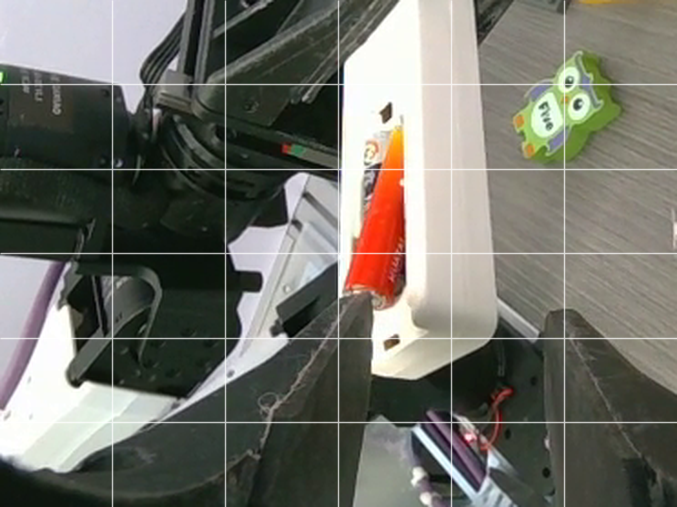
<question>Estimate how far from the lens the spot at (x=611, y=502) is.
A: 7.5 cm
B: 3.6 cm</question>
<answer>A</answer>
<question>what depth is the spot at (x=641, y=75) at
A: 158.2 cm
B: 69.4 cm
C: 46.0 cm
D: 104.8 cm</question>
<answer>C</answer>
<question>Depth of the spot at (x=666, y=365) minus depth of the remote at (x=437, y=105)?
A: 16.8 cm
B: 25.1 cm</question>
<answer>B</answer>
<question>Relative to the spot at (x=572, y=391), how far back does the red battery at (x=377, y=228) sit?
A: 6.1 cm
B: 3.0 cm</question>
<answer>A</answer>
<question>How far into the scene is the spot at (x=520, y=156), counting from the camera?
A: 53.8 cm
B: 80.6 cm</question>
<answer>A</answer>
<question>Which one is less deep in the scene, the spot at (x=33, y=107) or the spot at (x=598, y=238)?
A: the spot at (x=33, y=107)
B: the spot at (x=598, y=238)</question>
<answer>A</answer>
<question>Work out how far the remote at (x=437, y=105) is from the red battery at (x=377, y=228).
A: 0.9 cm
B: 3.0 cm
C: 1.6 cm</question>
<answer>B</answer>
